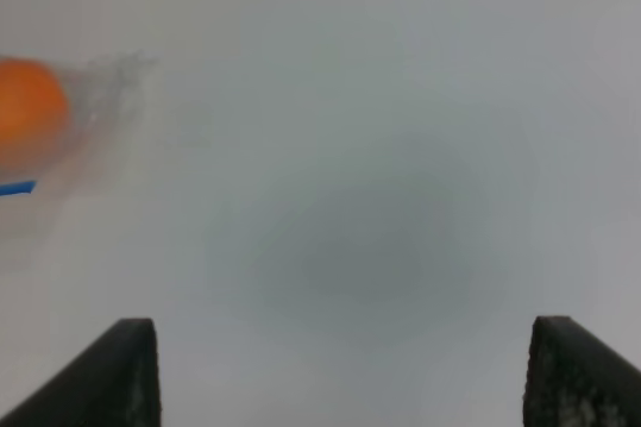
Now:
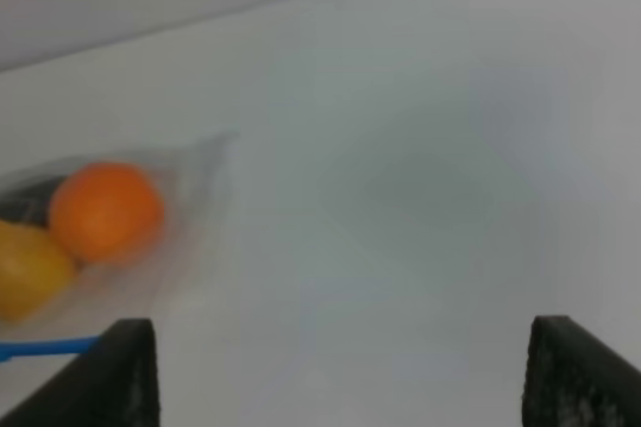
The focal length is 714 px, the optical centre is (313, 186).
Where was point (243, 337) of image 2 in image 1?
[136, 235]
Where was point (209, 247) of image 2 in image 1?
[112, 157]
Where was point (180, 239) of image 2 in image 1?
[83, 148]
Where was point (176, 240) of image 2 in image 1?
[79, 149]
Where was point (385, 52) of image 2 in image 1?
[304, 6]
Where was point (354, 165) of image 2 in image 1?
[264, 97]
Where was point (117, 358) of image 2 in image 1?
on the gripper
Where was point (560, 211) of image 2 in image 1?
[446, 144]
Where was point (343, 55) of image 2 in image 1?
[264, 5]
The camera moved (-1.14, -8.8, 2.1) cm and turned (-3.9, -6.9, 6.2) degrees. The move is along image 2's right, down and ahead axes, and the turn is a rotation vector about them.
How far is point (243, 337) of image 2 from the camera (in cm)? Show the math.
In image 1: (136, 235)
Lens distortion: small
Corrected for the turn = (136, 235) rotated by (3.9, 6.9, -6.2) degrees = (229, 200)
Parallax in y = 200 - 337 = -137 px
Pixels from centre = 200 - 186 = 14 px
Depth = (focal length * move down - pixels from centre * move ahead) / parallax = (714 * (-8.8) - 14 * 2.1) / (-137) = (-6283.2 - 29.4) / (-137) = -6312.6 / (-137) = 46.1 cm
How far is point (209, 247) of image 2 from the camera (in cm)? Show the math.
In image 1: (112, 157)
Lens distortion: small
Corrected for the turn = (112, 157) rotated by (3.9, 6.9, -6.2) degrees = (197, 126)
Parallax in y = 126 - 247 = -121 px
Pixels from centre = 126 - 186 = -60 px
Depth = (focal length * move down - pixels from centre * move ahead) / parallax = (714 * (-8.8) - (-60) * 2.1) / (-121) = (-6283.2 - (-126)) / (-121) = -6157.2 / (-121) = 50.9 cm
